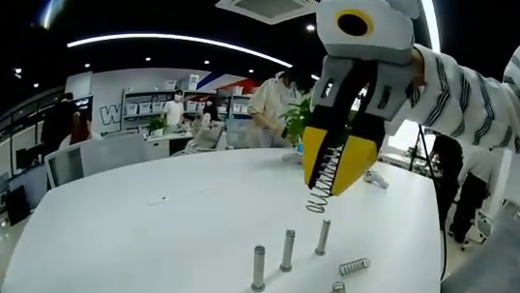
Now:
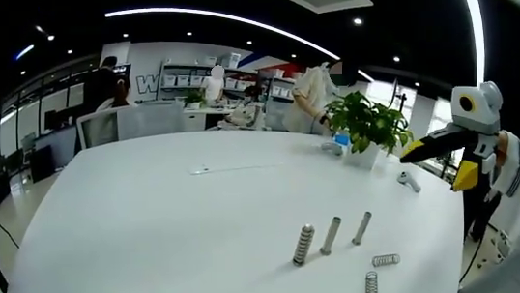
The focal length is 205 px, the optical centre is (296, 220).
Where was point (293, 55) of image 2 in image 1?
[250, 70]
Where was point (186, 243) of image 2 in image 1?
[144, 277]
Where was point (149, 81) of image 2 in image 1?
[112, 112]
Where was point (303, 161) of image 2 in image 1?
[264, 175]
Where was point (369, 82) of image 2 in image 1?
hidden
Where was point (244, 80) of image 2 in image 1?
[203, 101]
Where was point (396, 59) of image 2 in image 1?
hidden
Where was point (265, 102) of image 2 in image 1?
[226, 121]
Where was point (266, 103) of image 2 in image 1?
[227, 122]
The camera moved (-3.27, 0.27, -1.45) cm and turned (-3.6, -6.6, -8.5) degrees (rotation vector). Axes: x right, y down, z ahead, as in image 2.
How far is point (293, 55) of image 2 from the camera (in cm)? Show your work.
Same point in image 1: (250, 70)
Lens distortion: too large to triangulate
Depth ≈ 469.2 cm
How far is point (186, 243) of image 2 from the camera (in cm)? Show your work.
Same point in image 1: (144, 277)
Lens distortion: too large to triangulate
Depth ≈ 24.8 cm
